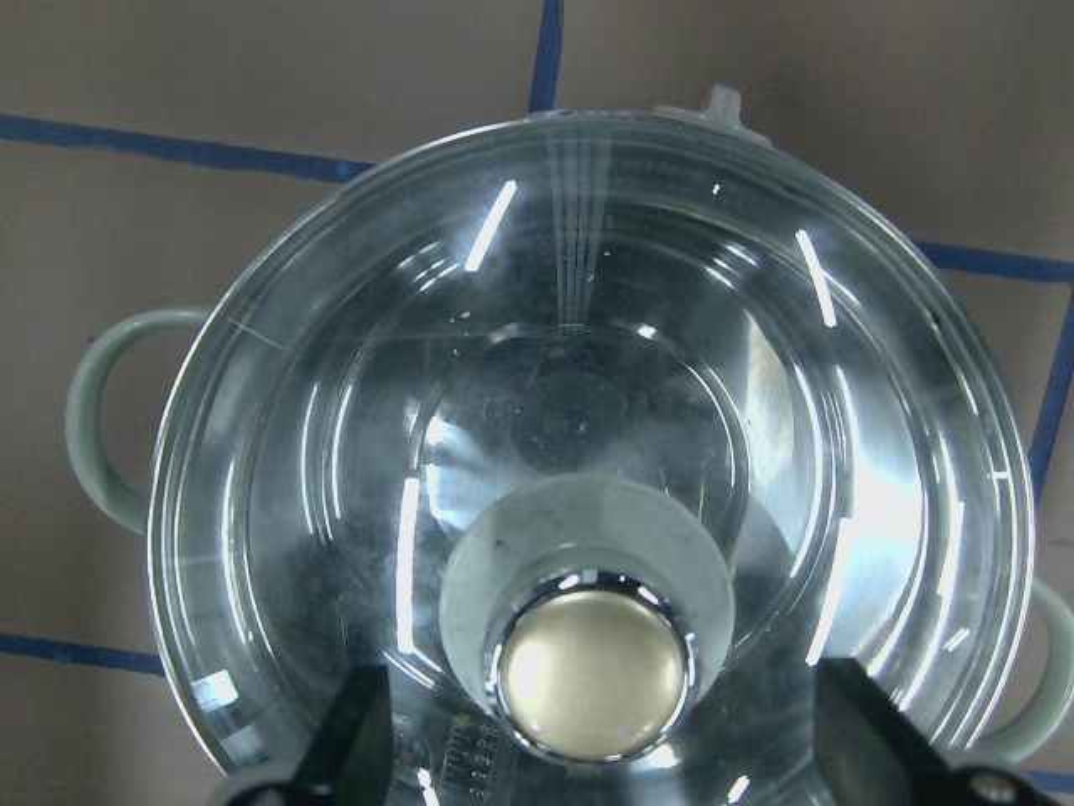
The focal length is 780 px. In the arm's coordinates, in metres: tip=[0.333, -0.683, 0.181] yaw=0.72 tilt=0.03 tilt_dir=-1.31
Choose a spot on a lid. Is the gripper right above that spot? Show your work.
Lid: pixel (841, 469)
Spot straight below the gripper: (598, 686)
Error right in the picture ≈ 0.073 m
Error up in the picture ≈ 0.030 m
Picture right, in the arm's axes = (cos(yaw), sin(yaw)) = (cos(0.72), sin(0.72)) = (0.752, 0.659)
Picture up, in the arm's axes = (-sin(yaw), cos(yaw)) = (-0.659, 0.752)
Move = error right × picture right + error up × picture up = 0.073 × (0.752, 0.659) + 0.030 × (-0.659, 0.752) = (0.035, 0.071) m
Target = tip + move = (0.333, -0.683) + (0.035, 0.071) = (0.368, -0.612) m
Length of the move = √(0.035² + 0.071²) = 0.079 m
Lined up (within 0.02 m)? 0.079 ≥ 0.02, so no
